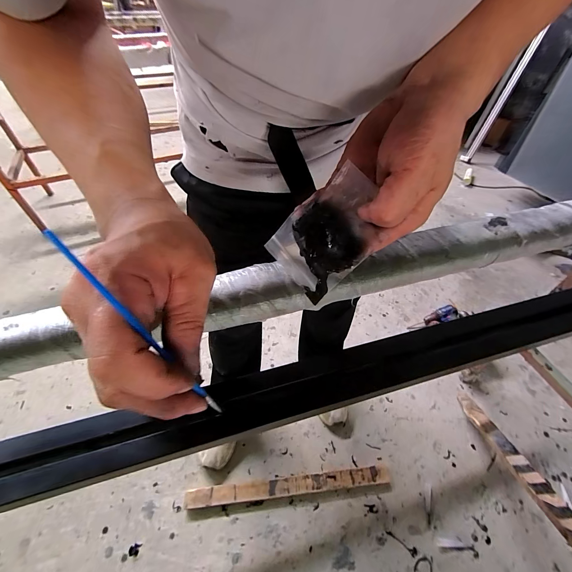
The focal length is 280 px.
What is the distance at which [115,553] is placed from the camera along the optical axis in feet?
2.385

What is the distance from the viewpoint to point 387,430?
91.8 cm

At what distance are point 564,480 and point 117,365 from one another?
1270 mm

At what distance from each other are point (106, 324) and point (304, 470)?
2.961 feet

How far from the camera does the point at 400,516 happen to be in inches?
30.28

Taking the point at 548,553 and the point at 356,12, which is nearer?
the point at 356,12

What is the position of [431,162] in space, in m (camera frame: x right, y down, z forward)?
(0.095, -0.080, 0.180)

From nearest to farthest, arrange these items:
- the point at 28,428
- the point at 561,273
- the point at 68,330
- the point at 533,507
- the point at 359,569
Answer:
the point at 68,330 → the point at 359,569 → the point at 533,507 → the point at 28,428 → the point at 561,273

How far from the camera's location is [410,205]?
19.4cm

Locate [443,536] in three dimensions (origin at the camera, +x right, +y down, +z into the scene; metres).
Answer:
(0.423, 0.671, 0.738)

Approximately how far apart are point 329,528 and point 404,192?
0.917 meters

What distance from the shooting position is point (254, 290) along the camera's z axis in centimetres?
30.7

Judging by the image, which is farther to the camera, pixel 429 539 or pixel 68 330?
pixel 429 539

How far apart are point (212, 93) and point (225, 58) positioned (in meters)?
0.109

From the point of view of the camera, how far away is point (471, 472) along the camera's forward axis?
2.747 ft

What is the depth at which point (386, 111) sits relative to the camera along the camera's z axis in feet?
0.686

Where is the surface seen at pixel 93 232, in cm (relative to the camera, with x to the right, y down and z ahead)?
(-113.9, -31.6, 163.2)

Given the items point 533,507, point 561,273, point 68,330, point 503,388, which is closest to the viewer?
point 68,330

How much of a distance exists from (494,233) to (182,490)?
1006mm

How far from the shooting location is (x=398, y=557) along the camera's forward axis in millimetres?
717

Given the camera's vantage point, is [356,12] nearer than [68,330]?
Yes

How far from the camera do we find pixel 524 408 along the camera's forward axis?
976 millimetres

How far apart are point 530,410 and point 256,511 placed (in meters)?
0.982
